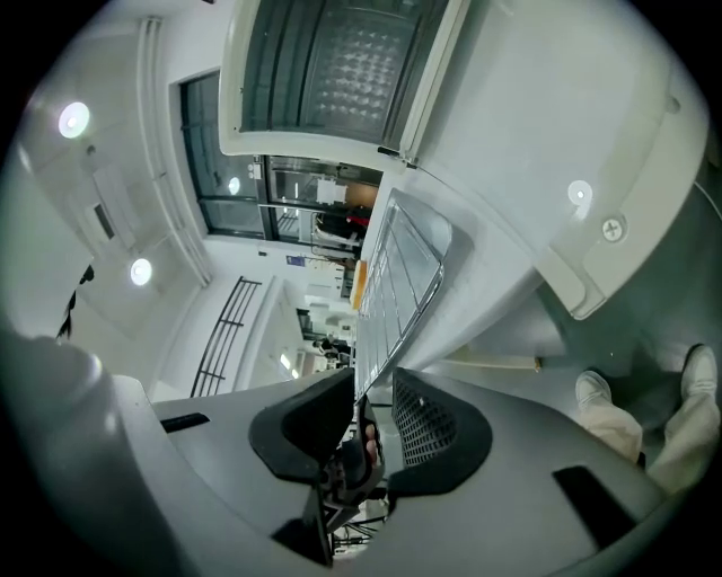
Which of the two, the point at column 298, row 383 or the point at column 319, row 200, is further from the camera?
the point at column 319, row 200

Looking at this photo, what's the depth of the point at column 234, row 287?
11.8 feet

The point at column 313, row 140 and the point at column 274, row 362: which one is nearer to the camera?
the point at column 313, row 140

